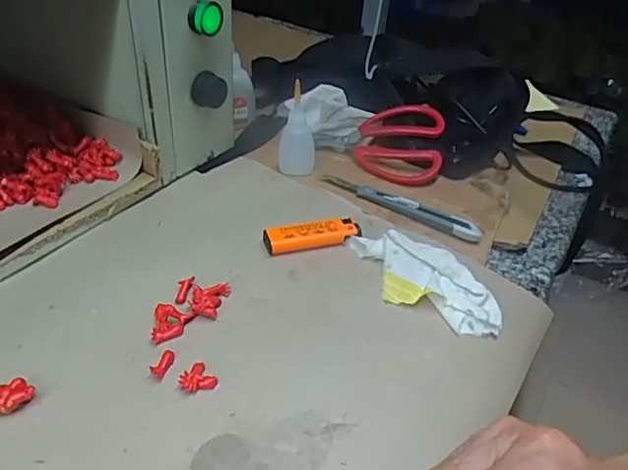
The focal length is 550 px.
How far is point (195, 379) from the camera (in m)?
0.34
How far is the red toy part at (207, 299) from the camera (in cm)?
39.6
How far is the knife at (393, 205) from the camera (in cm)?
50.1
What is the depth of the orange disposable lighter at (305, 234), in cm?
45.3
